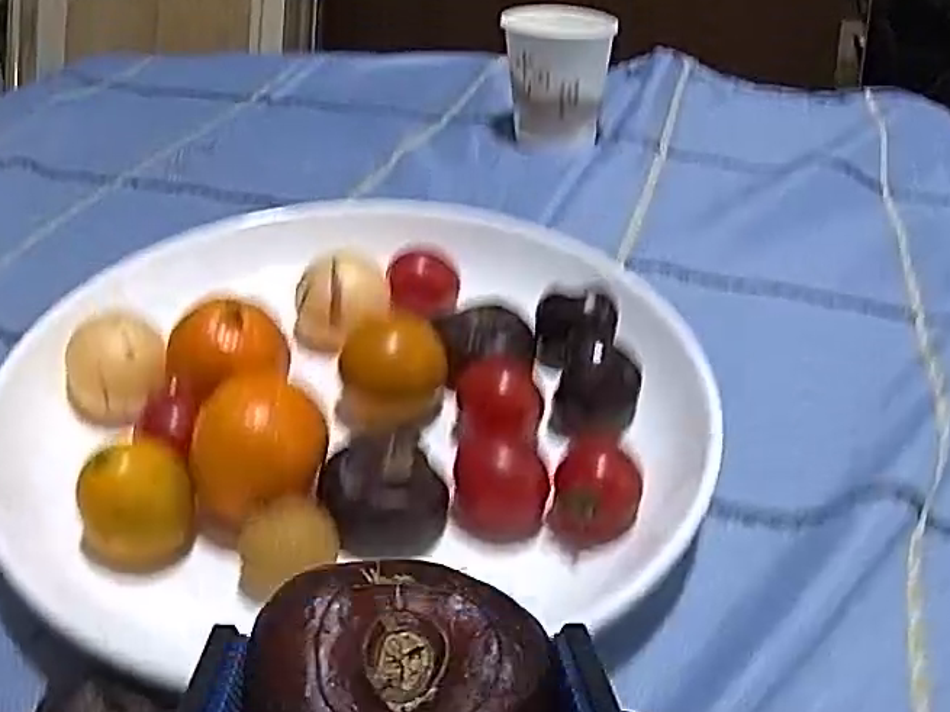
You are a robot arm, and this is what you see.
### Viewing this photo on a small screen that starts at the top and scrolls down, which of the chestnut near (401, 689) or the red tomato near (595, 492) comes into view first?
the red tomato

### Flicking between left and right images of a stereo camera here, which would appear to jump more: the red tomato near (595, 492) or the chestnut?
the chestnut

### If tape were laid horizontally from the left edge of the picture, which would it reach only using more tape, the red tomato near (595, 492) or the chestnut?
the red tomato

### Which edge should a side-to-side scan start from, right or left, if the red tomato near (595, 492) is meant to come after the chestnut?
left

